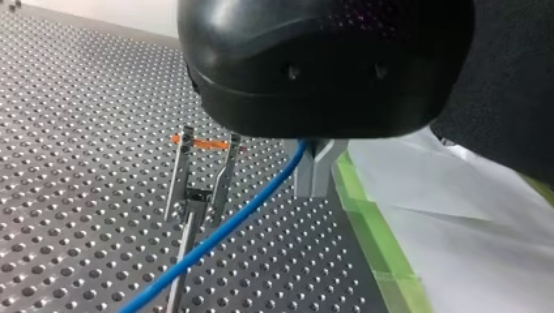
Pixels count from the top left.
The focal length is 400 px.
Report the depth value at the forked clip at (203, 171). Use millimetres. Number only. 466
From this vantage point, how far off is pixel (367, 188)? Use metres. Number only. 0.537
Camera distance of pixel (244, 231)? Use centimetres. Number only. 39.9
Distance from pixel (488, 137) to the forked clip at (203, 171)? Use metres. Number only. 0.580
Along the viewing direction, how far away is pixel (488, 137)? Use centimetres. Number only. 76.9
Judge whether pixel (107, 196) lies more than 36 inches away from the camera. no
